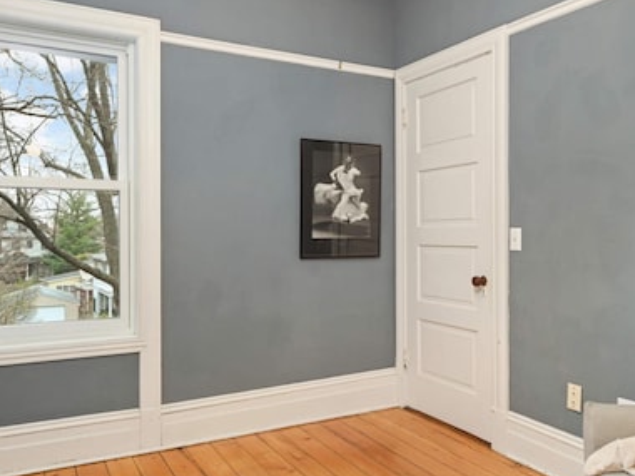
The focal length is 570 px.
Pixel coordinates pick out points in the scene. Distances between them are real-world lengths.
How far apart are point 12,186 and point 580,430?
2920 mm

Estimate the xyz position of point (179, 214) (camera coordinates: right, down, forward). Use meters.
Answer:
(-0.74, -0.13, 3.10)

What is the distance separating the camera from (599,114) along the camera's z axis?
246cm

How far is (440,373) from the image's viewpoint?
3433 millimetres

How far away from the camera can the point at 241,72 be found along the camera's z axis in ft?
10.7

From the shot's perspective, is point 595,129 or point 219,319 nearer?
point 595,129

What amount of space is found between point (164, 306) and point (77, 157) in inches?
35.3

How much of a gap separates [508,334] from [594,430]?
108 centimetres

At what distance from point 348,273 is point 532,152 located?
1363 millimetres

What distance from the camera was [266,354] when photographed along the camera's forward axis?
11.0 feet

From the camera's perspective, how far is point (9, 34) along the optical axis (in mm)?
2823

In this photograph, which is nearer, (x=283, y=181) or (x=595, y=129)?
(x=595, y=129)

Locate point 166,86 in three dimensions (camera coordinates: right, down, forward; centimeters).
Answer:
(-80, -81, 306)

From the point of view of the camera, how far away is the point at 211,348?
126 inches

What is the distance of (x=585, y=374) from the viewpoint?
2.55 metres

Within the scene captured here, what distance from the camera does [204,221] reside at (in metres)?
3.17

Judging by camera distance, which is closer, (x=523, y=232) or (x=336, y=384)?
(x=523, y=232)

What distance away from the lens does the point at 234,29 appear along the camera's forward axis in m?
3.26

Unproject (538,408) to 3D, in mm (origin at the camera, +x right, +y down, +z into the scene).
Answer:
(1087, 835, 2774)

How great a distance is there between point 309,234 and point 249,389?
97 centimetres

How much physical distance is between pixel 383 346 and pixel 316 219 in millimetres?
965
